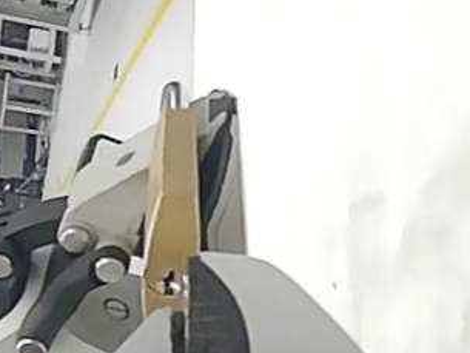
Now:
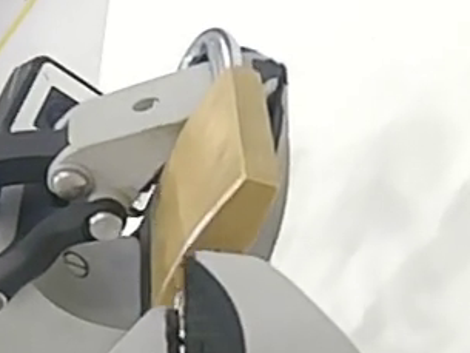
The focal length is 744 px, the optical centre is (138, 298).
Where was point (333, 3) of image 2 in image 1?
[408, 50]
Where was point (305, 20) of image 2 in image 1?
[383, 69]
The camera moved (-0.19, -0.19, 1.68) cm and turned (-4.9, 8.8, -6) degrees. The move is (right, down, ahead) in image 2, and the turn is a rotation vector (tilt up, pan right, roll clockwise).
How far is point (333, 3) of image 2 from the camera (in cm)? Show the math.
Same point in image 1: (408, 50)
Lens distortion: small
Corrected for the turn = (408, 50) rotated by (4.9, -8.8, 6) degrees = (318, 14)
Parallax in x = 318 − 333 = -15 px
Pixels from centre = 318 − 138 = 180 px
Depth = (focal length × move right − pixels from centre × move ahead) / parallax = (744 × (-0.19) − 180 × 1.68) / (-15) = (-141.36 − 302.4) / (-15) = -443.76 / (-15) = 29.6 cm
